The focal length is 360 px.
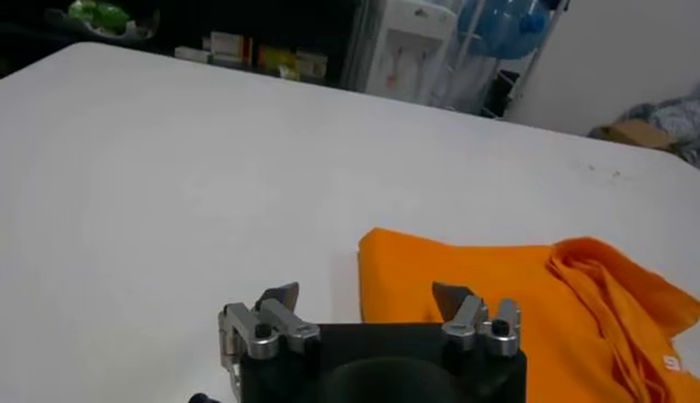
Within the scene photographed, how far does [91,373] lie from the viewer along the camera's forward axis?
19.9cm

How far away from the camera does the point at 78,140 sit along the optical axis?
36.3 centimetres

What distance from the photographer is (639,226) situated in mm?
493

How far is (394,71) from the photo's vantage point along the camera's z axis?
1.50 metres

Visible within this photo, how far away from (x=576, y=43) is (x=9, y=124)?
2291 mm

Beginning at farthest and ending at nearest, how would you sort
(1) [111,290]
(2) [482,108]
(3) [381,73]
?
(2) [482,108] → (3) [381,73] → (1) [111,290]

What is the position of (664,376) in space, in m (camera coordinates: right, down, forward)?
(0.217, 0.116, 0.248)

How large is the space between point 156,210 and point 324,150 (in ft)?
0.70

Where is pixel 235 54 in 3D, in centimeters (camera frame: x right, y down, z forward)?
(-50.7, -67.6, 158.8)

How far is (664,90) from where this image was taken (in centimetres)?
211.3

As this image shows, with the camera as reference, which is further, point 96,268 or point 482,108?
point 482,108

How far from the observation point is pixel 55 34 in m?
1.37

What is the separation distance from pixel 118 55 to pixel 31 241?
410mm

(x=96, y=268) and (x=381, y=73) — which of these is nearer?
(x=96, y=268)

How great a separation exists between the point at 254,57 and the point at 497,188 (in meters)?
1.47

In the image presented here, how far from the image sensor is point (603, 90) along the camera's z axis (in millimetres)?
2062

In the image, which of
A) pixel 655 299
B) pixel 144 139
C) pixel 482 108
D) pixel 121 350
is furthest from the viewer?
pixel 482 108

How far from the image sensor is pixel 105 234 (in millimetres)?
278

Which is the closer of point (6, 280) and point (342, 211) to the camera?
point (6, 280)

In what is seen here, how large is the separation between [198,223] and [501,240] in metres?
0.31

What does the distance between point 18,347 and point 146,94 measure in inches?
14.34

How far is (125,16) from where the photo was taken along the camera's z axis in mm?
1362

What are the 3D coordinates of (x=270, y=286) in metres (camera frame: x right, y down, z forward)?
(-0.060, 0.060, 0.274)
